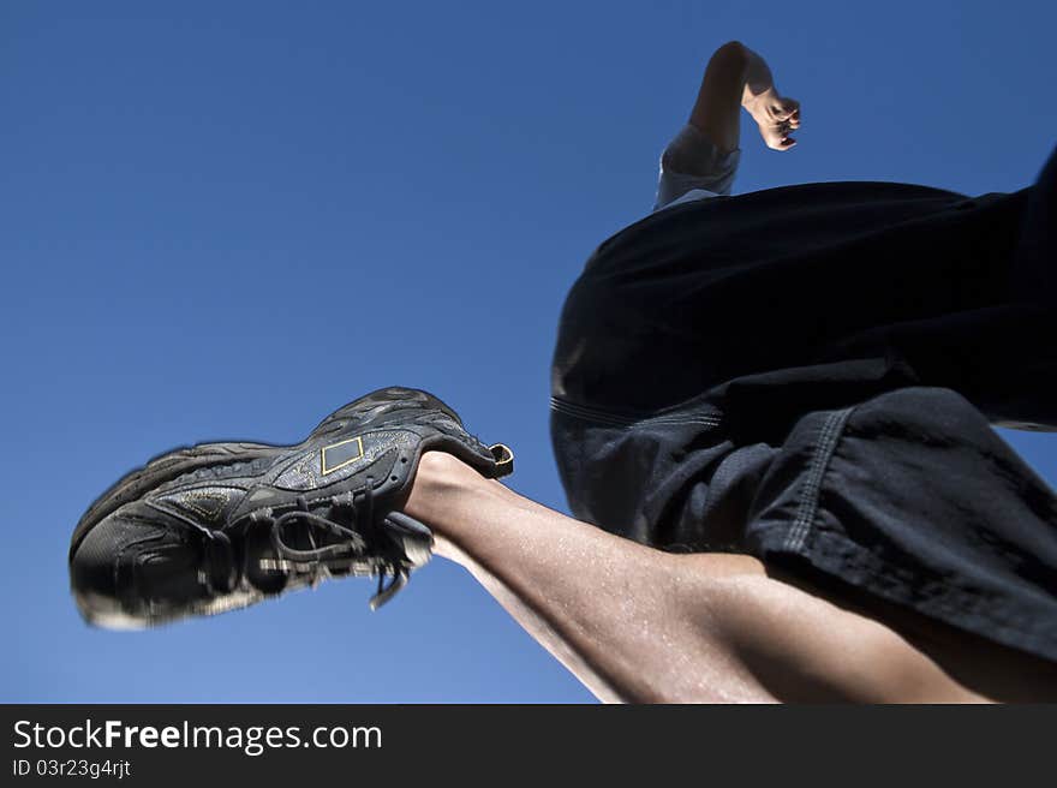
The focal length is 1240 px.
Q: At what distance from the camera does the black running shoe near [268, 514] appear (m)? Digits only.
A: 0.769
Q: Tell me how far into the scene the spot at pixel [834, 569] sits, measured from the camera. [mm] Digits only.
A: 594
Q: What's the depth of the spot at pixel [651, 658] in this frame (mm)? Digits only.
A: 608
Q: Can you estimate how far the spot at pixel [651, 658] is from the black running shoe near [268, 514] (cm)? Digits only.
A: 27.9
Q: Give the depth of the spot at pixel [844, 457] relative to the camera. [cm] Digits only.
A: 62.4
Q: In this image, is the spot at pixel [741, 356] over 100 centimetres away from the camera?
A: nope
